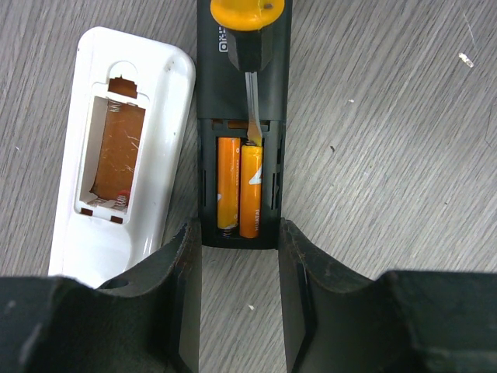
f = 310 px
<question>Suppose I rotate this shot 90° clockwise to make it portrait. Will the white remote located at 117,155 sit lower or higher in the frame than the black remote located at 241,86?</question>
<answer>higher</answer>
<question>Passing an item from the spot of the black remote located at 241,86 to the spot of the white remote located at 117,155, which image direction does it move: right or left?</question>
<answer>left</answer>
